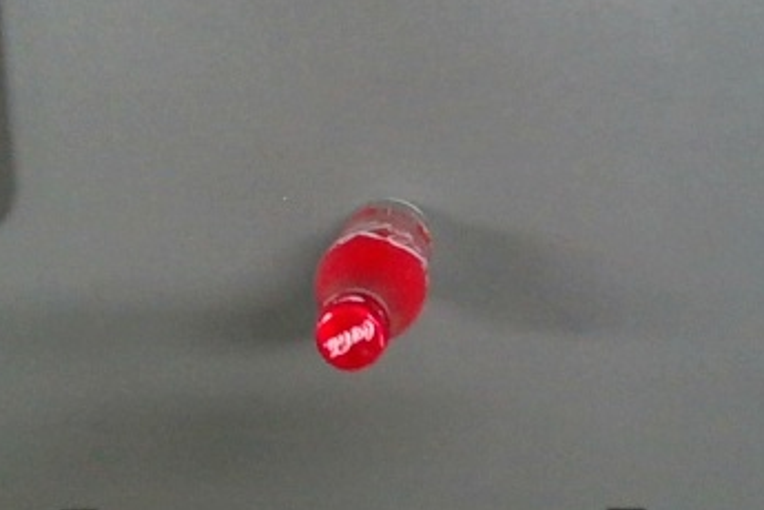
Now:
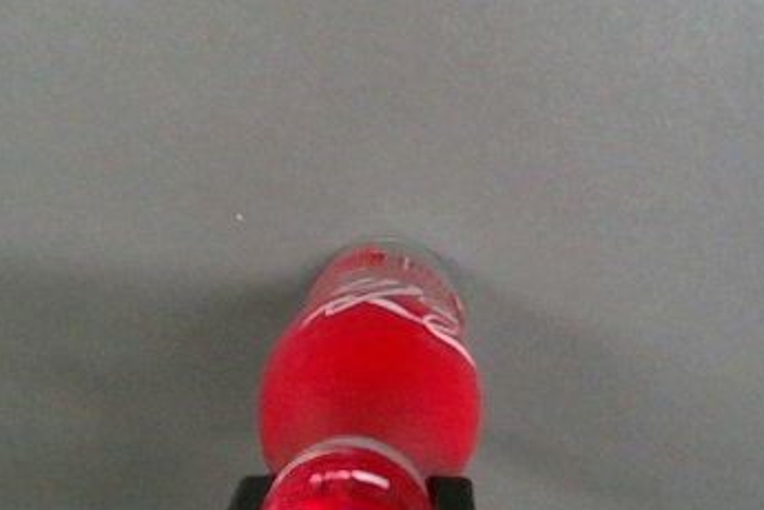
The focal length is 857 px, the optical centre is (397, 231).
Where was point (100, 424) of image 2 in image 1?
[228, 338]
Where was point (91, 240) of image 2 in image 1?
[201, 229]
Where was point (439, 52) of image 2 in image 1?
[385, 77]
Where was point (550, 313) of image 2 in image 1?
[484, 222]
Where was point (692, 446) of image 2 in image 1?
[588, 287]
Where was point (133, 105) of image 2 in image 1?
[210, 144]
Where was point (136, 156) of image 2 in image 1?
[217, 174]
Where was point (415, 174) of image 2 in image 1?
[385, 153]
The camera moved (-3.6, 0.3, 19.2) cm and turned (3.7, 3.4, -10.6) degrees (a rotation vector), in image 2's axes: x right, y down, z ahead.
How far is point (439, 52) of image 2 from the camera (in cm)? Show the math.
In image 1: (385, 77)
Lens distortion: small
With the camera's turn undone = (385, 77) rotated by (-3.7, -3.4, 10.6) degrees = (358, 129)
Disparity in x = 358 − 439 = -81 px
Pixels from centre = 358 − 397 = -39 px
Depth = (focal length × move right − pixels from centre × move ahead) / disparity = (857 × (-3.6) − (-39) × 19.2) / (-81) = (-3085.2 − (-748.8)) / (-81) = -2336.4 / (-81) = 28.8 cm
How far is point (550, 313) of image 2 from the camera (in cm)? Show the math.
In image 1: (484, 222)
Lens distortion: small
With the camera's turn undone = (484, 222) rotated by (-3.7, -3.4, 10.6) degrees = (428, 288)
Disparity in x = 428 − 550 = -122 px
Pixels from centre = 428 − 397 = 31 px
Depth = (focal length × move right − pixels from centre × move ahead) / disparity = (857 × (-3.6) − 31 × 19.2) / (-122) = (-3085.2 − 595.2) / (-122) = -3680.4 / (-122) = 30.2 cm
